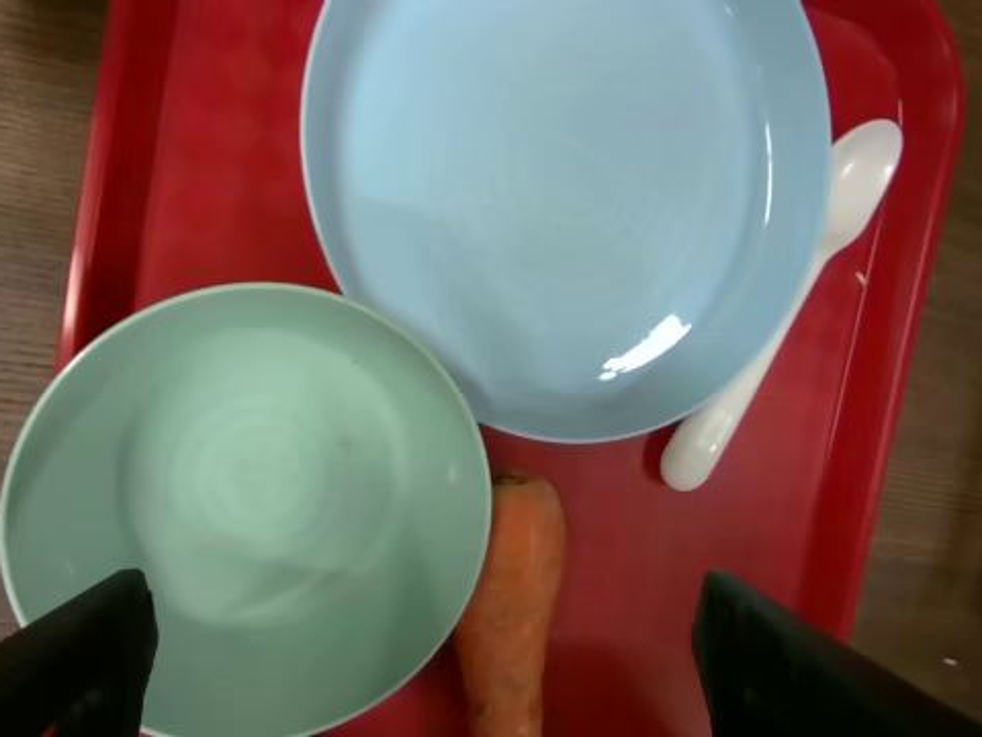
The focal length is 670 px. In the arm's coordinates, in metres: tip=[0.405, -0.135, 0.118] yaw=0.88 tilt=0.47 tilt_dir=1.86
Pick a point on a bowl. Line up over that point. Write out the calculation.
Bowl: pixel (250, 461)
Going straight down, the gripper lands at: (322, 448)
Error right in the image ≈ -0.022 m
Error up in the image ≈ -0.003 m
Image right, in the arm's axes = (cos(yaw), sin(yaw)) = (cos(0.88), sin(0.88)) = (0.637, 0.771)
Image up, in the arm's axes = (-sin(yaw), cos(yaw)) = (-0.771, 0.637)
Move = error right × image right + error up × image up = -0.022 × (0.637, 0.771) + (-0.003) × (-0.771, 0.637) = (-0.012, -0.019) m
Target = tip + move = (0.405, -0.135) + (-0.012, -0.019) = (0.393, -0.154) m
Distance to move = √((-0.012)² + (-0.019)²) = 0.022 m
Lined up to begin with (within 0.02 m)? 0.022 ≥ 0.02, so no
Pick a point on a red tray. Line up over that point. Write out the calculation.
Red tray: pixel (195, 222)
Going straight down, the gripper lands at: (322, 448)
Error right in the image ≈ -0.038 m
Error up in the image ≈ 0.070 m
Image right, in the arm's axes = (cos(yaw), sin(yaw)) = (cos(0.88), sin(0.88)) = (0.637, 0.771)
Image up, in the arm's axes = (-sin(yaw), cos(yaw)) = (-0.771, 0.637)
Move = error right × image right + error up × image up = -0.038 × (0.637, 0.771) + 0.070 × (-0.771, 0.637) = (-0.078, 0.015) m
Target = tip + move = (0.405, -0.135) + (-0.078, 0.015) = (0.327, -0.120) m
Distance to move = √((-0.078)² + 0.015²) = 0.079 m
Lined up to begin with (within 0.02 m)? 0.079 ≥ 0.02, so no
